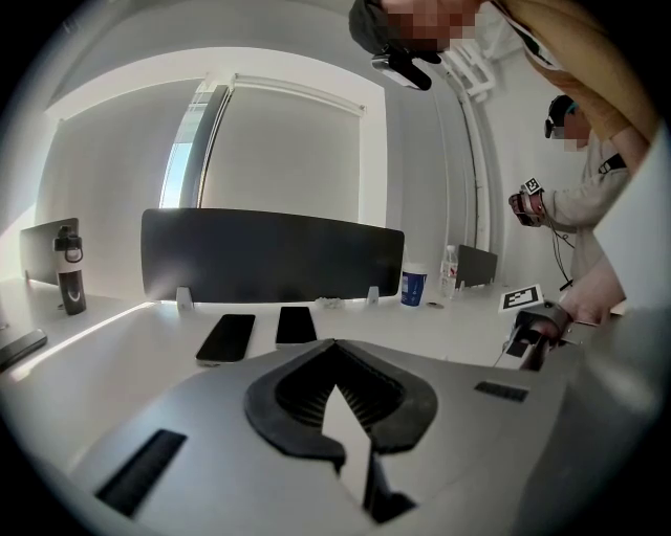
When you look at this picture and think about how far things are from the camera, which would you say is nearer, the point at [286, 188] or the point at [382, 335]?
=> Of the point at [286, 188] and the point at [382, 335], the camera is closer to the point at [382, 335].
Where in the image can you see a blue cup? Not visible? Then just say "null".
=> [414, 286]
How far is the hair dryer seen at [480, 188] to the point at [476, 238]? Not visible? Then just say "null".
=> null
